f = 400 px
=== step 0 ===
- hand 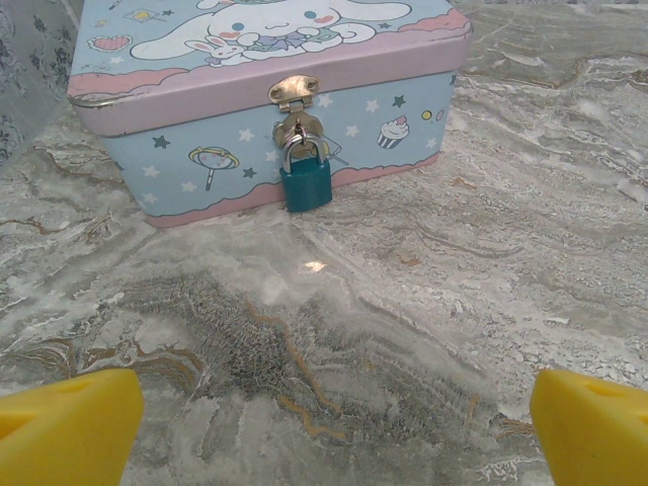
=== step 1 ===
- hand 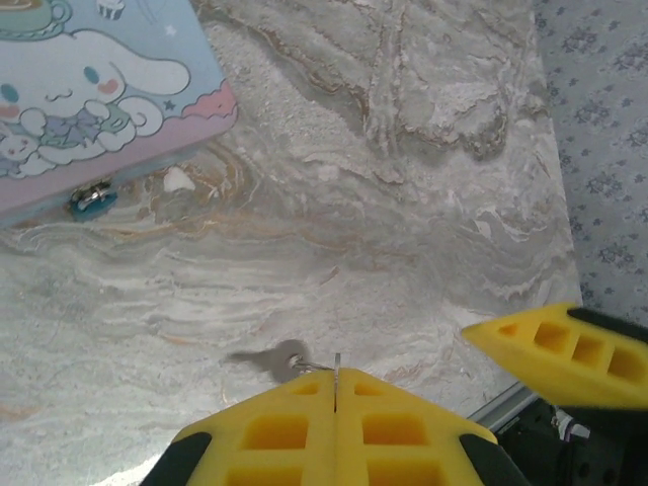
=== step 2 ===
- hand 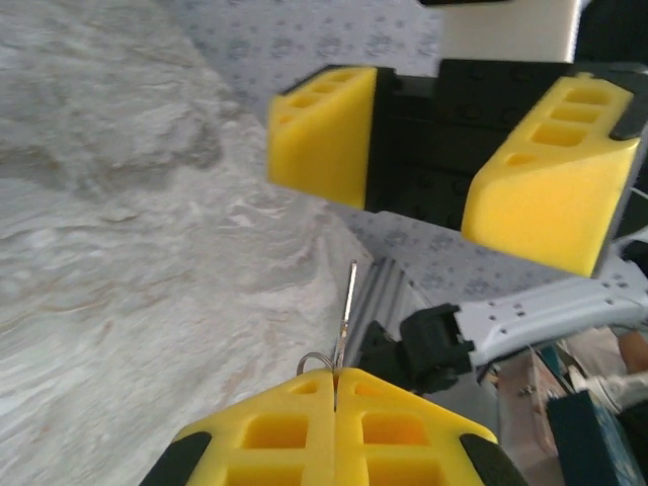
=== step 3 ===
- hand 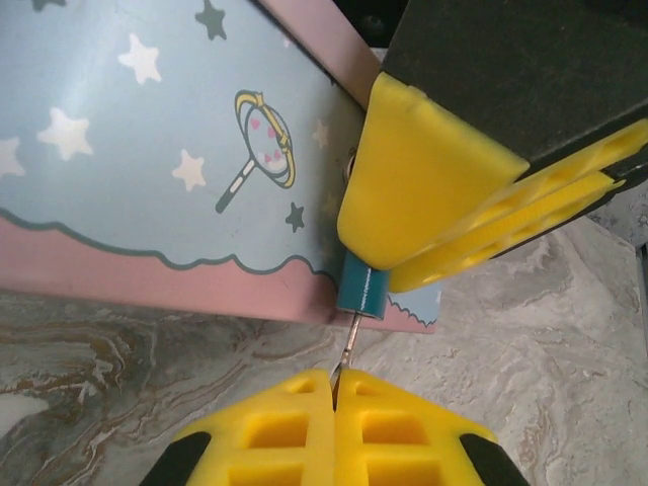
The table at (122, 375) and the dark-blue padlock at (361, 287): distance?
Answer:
About 148 millimeters.
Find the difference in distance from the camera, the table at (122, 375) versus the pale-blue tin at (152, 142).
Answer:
Just about 122 millimeters.
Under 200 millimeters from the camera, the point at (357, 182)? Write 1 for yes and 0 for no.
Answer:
1
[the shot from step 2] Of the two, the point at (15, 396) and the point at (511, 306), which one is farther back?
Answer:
The point at (511, 306), it's more distant.
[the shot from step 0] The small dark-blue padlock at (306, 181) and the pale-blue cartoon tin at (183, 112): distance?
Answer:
Around 63 millimeters.
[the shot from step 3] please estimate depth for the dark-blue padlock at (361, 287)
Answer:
Depth: 91 millimeters.
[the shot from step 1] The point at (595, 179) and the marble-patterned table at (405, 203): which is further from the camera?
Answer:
The point at (595, 179) is the farther one.
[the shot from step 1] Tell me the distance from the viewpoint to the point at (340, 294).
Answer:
The camera is 360 millimeters from the point at (340, 294).
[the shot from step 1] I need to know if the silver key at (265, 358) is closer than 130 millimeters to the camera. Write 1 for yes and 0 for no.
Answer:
0
